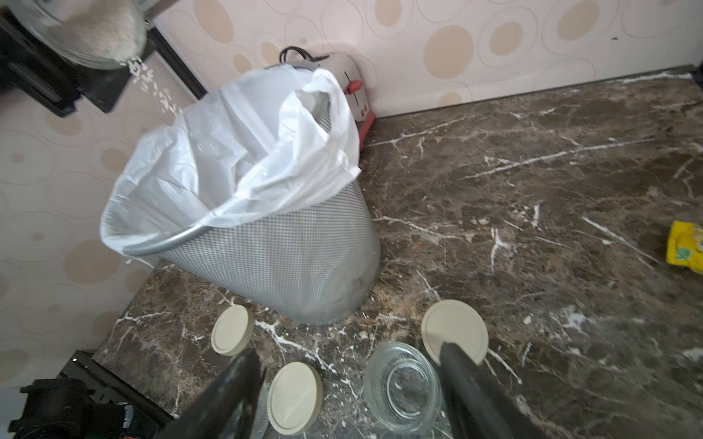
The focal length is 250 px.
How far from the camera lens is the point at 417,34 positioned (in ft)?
1.78

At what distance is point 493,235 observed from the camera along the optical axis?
0.38 metres

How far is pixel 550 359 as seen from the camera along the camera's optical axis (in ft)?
0.91

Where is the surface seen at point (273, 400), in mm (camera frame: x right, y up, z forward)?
(-109, -240, 348)

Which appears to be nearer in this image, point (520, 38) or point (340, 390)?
point (340, 390)

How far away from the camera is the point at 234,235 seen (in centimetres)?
20.1

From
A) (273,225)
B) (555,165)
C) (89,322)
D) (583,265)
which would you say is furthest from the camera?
(89,322)

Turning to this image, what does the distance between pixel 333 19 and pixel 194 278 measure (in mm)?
658

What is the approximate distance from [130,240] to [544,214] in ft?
1.63

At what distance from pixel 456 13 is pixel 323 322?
23.87 inches

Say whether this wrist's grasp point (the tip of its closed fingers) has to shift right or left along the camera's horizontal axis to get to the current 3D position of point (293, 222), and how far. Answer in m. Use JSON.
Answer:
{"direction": "left", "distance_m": 0.055}

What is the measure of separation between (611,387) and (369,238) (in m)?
0.30

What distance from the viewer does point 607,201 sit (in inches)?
13.70

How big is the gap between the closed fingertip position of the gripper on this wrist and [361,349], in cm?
29.4

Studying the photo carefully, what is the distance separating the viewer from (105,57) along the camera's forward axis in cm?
22.3

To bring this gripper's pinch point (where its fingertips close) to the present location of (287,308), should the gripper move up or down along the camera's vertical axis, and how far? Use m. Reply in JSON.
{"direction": "down", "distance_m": 0.062}

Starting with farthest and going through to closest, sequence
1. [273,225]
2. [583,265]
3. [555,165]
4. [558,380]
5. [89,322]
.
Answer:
[89,322] → [555,165] → [583,265] → [558,380] → [273,225]

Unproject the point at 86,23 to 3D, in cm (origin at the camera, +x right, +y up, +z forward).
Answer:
(-23.2, 16.0, 21.6)

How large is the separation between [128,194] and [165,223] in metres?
0.04

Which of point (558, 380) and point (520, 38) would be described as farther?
point (520, 38)

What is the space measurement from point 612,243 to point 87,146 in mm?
1052

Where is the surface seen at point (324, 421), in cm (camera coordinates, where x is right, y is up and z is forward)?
(-3.5, -25.3, 32.7)

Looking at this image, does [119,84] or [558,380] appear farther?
[558,380]

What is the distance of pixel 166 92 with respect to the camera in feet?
2.50

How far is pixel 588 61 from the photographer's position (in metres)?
0.48

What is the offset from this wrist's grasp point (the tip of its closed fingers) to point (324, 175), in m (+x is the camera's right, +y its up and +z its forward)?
(-0.021, 0.083, 0.105)

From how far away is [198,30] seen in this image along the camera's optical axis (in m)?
0.68
